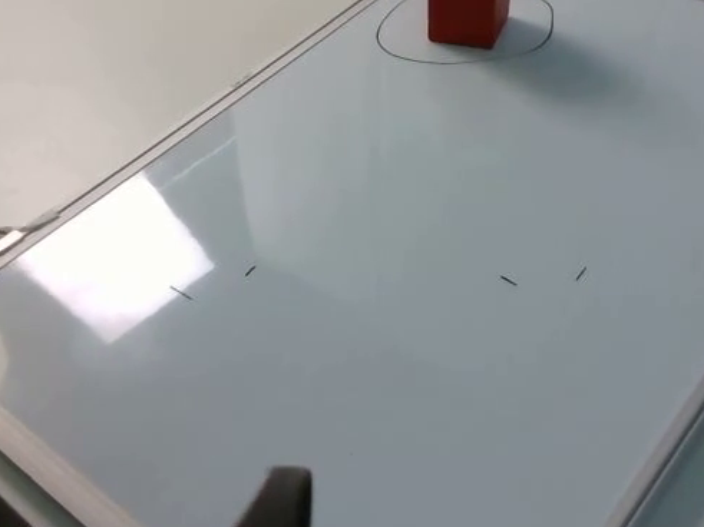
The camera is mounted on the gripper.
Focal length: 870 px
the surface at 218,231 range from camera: 542 mm
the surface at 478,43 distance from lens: 658 mm
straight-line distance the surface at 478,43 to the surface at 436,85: 54 mm
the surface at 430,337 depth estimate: 476 mm
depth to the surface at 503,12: 659 mm
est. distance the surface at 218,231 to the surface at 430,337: 154 mm
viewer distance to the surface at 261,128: 612 mm
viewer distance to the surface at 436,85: 634 mm
